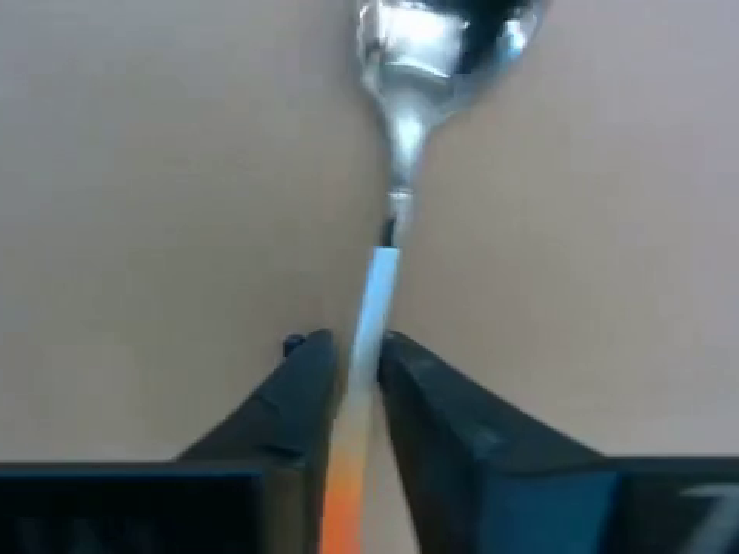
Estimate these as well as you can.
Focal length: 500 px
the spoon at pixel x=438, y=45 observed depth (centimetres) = 11.1
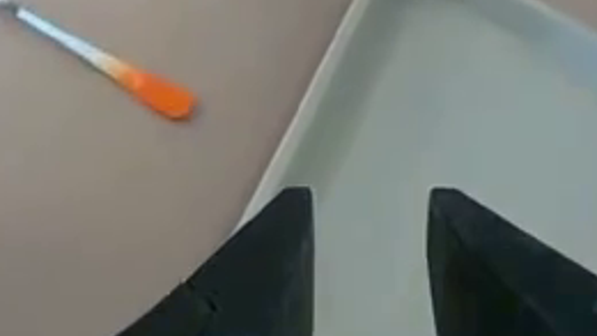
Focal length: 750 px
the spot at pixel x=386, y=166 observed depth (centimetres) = 46.9
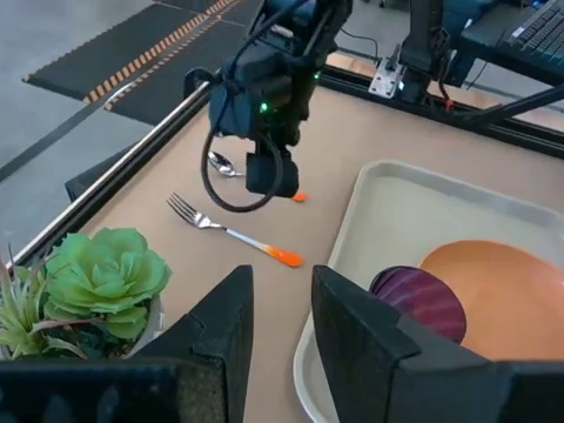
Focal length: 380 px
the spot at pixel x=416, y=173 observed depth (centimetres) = 65.3
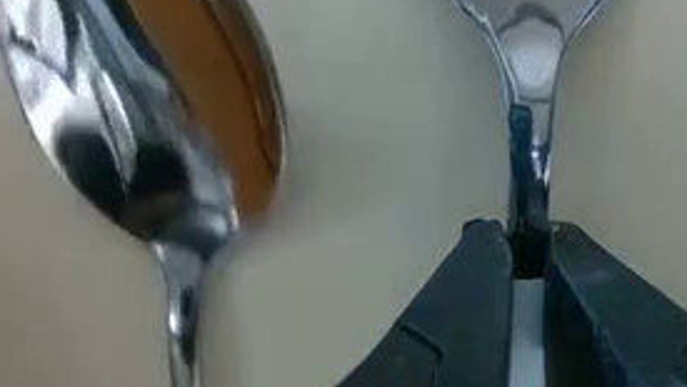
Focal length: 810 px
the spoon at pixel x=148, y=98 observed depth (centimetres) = 11.5
